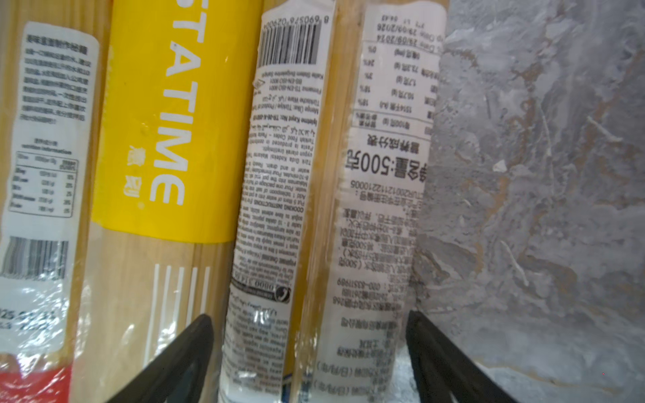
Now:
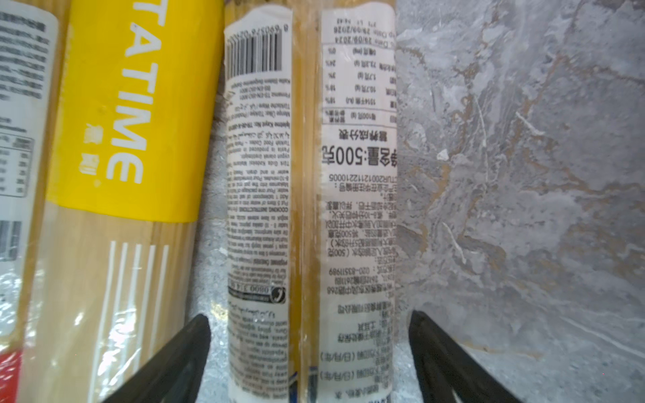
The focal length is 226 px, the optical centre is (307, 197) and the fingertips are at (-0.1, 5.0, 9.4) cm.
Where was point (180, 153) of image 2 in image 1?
[219, 171]
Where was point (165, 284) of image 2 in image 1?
[207, 307]
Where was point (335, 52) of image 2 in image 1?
[375, 51]
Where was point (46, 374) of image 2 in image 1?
[95, 394]
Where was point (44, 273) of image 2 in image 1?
[90, 292]
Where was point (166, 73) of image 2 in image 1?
[205, 91]
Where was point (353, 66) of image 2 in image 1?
[393, 69]
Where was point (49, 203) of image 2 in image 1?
[93, 224]
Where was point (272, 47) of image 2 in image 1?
[309, 39]
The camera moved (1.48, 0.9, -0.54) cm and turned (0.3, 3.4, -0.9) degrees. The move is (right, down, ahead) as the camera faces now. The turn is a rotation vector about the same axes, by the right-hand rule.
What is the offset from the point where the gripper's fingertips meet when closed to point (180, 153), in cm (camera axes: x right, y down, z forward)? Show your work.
Match in image 1: (219, 171)
Lens distortion: small
Without the rotation = (219, 171) rotated by (-0.3, -3.4, 0.9) degrees = (204, 170)
Disparity in x = 204 - 180 = 24 px
Pixels from centre = 204 - 307 = -103 px
Depth = (focal length * move right - pixels from centre * move ahead) / disparity = (226 * 1.48 - (-103) * (-0.54)) / 24 = (334.48 - 55.62) / 24 = 278.86 / 24 = 11.6 cm
Right of the camera ~ -6.5 cm
Down from the camera ~ -2.1 cm
From the fingertips = (right, down, depth) - fingertips = (-6.5, -2.1, 11.6) - (-0.1, 5.0, 9.4) = (-6.4, -7.1, 2.2) cm
Is that point where the fingertips would close? no
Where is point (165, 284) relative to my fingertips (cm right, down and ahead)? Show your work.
Match in image 1: (207, 307)
Lens distortion: small, but non-square pixels can throw off triangulation
Estimated depth ~ 11.1 cm
Right of the camera ~ -7.0 cm
Down from the camera ~ 4.0 cm
From the fingertips = (right, down, depth) - fingertips = (-7.0, 4.0, 11.1) - (-0.1, 5.0, 9.4) = (-6.9, -1.0, 1.7) cm
Is that point where the fingertips would close? no
